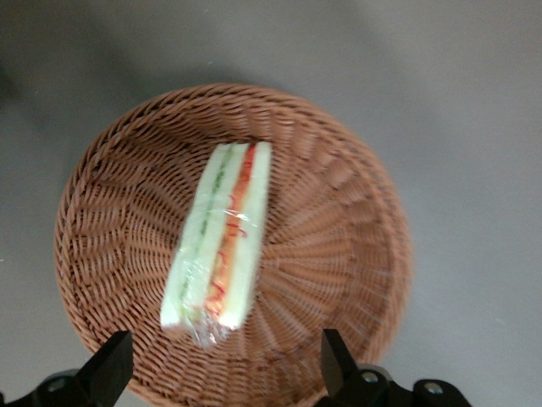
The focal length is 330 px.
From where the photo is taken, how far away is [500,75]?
284mm

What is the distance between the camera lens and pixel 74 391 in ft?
0.338

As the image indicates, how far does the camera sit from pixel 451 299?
0.320 m

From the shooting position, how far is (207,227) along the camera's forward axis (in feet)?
0.734

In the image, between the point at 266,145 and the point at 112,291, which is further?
the point at 112,291

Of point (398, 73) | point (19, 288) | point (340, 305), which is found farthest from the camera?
point (19, 288)

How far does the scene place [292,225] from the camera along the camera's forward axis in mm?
300

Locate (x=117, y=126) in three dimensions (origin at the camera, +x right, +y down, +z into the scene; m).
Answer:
(-0.119, -0.061, 0.248)

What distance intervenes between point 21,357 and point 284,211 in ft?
1.062

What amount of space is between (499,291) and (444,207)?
0.102 m

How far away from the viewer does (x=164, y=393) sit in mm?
298

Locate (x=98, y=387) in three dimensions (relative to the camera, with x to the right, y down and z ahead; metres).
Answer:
(-0.061, 0.063, 0.114)

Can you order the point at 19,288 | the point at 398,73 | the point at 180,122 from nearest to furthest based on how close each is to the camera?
the point at 180,122, the point at 398,73, the point at 19,288

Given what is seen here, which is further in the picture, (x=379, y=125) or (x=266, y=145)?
(x=379, y=125)

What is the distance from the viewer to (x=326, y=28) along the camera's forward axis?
28.3 centimetres

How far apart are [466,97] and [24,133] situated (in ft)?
1.337

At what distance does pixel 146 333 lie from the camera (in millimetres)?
314

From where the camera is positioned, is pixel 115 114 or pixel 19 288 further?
pixel 19 288

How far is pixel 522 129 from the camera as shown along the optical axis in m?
0.291

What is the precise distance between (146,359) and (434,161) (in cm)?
32.3

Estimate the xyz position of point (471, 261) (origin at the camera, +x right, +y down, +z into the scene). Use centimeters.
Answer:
(19.0, 5.2, 31.3)

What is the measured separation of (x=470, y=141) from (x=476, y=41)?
8.3 centimetres

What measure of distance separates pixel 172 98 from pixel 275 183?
110 millimetres
